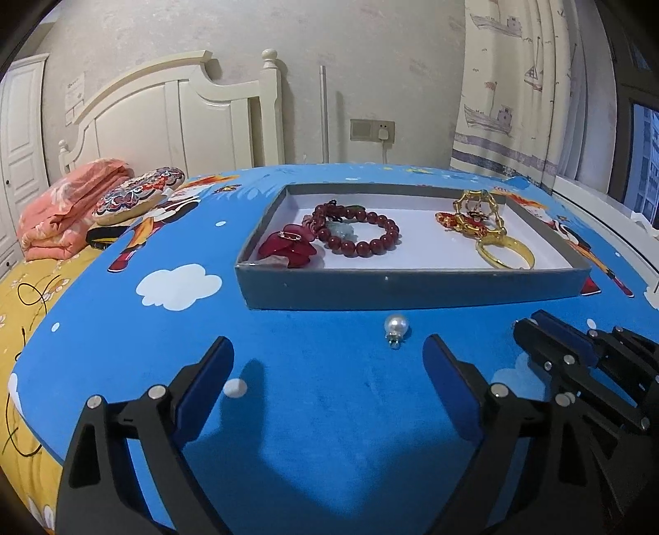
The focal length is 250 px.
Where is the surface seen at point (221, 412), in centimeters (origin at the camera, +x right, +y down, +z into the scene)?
(-5.1, 6.7, 10.0)

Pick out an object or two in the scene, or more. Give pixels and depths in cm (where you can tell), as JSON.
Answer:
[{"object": "red brooch", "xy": [290, 247], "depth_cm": 17.8}, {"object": "red bead bracelet", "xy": [363, 235]}]

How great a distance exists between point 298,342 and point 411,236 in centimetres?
15.1

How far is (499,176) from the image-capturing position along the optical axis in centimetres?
61.2

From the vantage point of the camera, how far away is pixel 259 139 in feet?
2.878

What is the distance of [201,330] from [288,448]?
93 millimetres

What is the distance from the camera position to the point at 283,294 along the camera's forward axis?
0.150 meters

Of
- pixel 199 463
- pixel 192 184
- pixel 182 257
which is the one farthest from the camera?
pixel 192 184

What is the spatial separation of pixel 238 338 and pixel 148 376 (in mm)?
63

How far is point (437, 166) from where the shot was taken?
934 mm

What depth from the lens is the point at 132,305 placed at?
161 millimetres

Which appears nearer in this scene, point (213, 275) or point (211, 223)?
point (213, 275)

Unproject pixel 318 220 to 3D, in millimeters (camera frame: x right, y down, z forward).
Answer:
(-9, -43, 217)

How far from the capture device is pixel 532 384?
98 mm

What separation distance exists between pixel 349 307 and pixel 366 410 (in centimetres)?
6.7

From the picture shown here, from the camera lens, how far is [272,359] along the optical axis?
128mm

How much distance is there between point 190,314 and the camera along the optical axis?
155 millimetres

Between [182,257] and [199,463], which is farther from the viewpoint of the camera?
[182,257]
